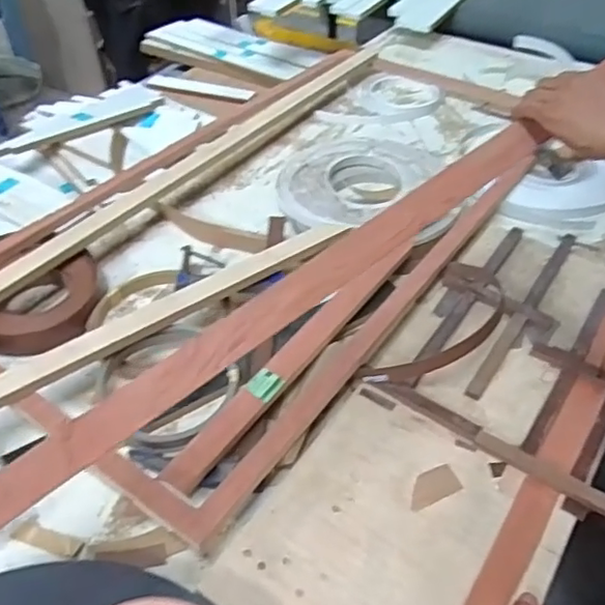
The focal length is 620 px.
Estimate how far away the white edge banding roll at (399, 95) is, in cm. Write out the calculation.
Edge pixels: (358, 89), (434, 110)
Actual size ~ 18.6 cm
Size in pixels = sqrt((434 - 358)**2 + (110 - 89)**2) = 79 px
Depth = focal length * actual size / size in pixels = 620 * 18.6 / 79 = 146.0 cm
